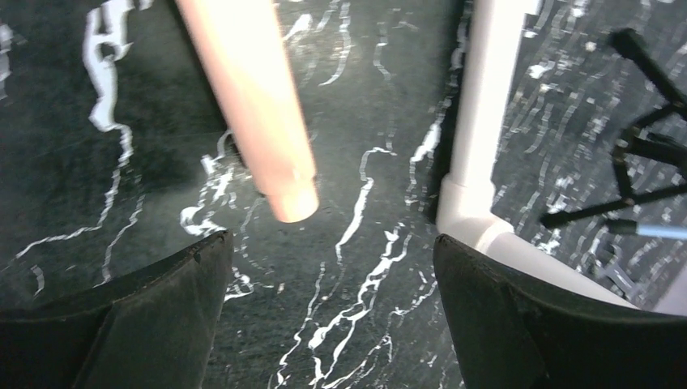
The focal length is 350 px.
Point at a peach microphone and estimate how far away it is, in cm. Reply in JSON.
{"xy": [232, 26], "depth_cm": 12.5}
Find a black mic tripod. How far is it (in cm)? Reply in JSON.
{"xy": [657, 147], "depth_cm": 28.5}
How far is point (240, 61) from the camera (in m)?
0.132
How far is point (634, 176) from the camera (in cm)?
38.5
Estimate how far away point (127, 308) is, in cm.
7.5
